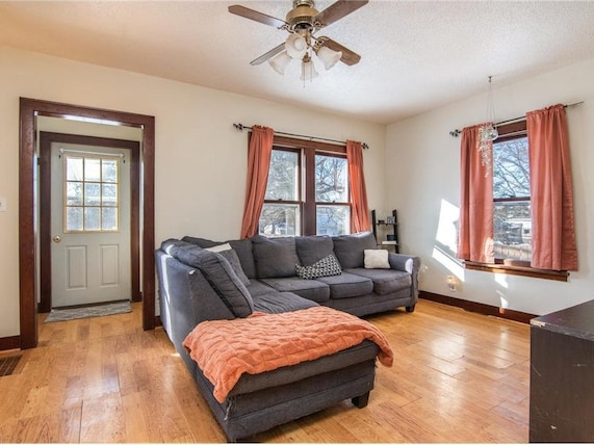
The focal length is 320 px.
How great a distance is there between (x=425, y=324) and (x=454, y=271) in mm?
1110

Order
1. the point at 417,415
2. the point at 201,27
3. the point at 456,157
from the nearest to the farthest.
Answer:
the point at 417,415
the point at 201,27
the point at 456,157

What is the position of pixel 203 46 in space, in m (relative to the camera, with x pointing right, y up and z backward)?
(-0.79, 1.48, -2.65)

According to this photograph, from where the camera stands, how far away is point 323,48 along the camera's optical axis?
208 cm

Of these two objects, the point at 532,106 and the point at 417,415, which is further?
the point at 532,106

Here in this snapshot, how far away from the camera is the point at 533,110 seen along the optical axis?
3450mm

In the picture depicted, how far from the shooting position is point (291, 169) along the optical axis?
14.2 feet

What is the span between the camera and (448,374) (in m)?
2.34

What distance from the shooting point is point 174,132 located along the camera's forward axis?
3328 millimetres

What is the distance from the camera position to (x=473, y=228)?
3.88 meters

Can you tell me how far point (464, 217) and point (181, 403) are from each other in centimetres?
361

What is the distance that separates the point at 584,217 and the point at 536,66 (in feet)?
5.02

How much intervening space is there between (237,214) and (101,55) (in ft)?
6.53

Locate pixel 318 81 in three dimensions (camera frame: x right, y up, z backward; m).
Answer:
(0.22, 1.49, -3.38)

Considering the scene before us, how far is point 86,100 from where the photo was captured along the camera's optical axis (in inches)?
114

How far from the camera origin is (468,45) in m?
2.72

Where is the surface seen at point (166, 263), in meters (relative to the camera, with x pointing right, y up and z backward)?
(-1.03, -0.32, -2.46)

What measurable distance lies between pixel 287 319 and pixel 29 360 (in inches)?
84.8

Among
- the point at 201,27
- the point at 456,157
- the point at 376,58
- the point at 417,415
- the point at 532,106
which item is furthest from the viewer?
the point at 456,157

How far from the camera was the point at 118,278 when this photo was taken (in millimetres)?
4252

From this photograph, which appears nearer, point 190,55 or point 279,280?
point 190,55

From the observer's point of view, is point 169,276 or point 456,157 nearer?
point 169,276

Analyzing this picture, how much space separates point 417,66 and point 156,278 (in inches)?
130
